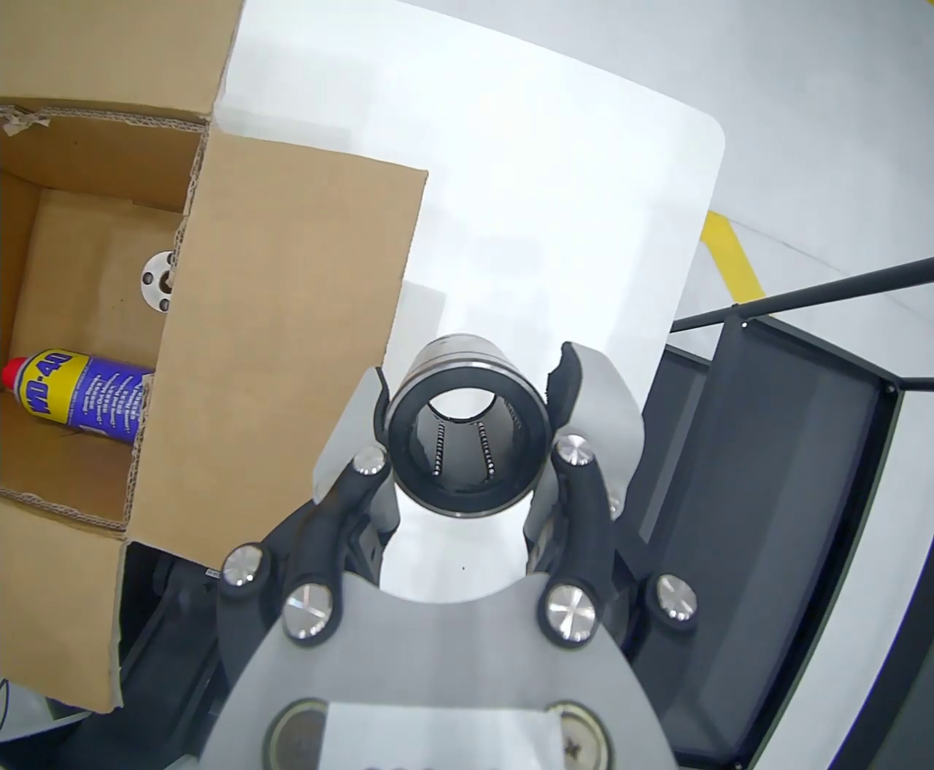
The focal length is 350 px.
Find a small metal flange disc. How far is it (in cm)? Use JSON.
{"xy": [155, 281], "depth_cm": 30.8}
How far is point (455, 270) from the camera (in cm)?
34.6
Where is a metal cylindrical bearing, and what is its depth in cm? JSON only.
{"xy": [468, 430], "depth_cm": 15.0}
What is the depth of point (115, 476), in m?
0.237
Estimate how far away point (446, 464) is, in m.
0.121
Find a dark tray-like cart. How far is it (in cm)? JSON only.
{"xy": [775, 468], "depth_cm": 56.5}
